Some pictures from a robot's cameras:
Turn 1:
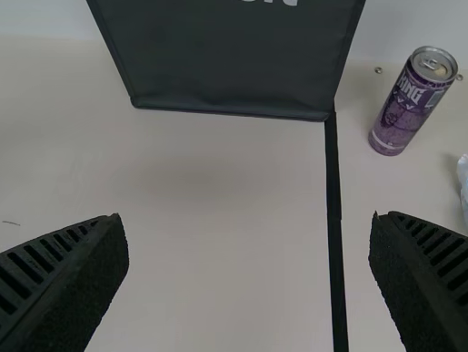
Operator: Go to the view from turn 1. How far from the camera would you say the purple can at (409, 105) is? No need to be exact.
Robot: Depth: 42 cm.
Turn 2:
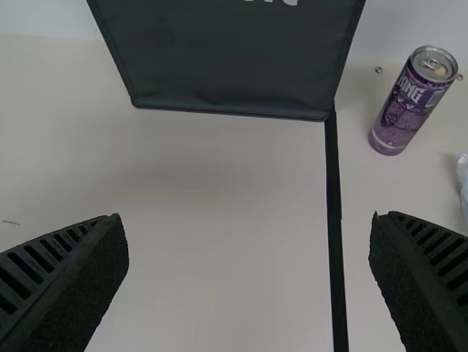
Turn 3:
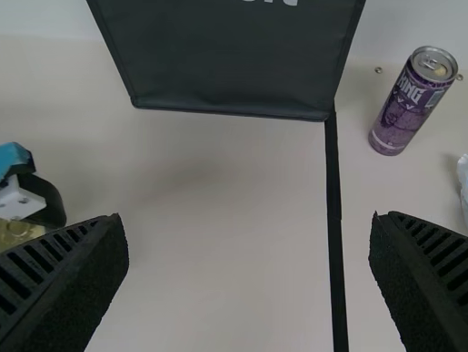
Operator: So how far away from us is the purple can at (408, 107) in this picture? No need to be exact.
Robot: 43 cm from the camera.
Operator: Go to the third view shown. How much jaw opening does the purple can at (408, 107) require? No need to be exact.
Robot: Something like 5 cm.
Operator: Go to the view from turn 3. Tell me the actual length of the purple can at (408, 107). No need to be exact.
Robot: It comes to about 15 cm.
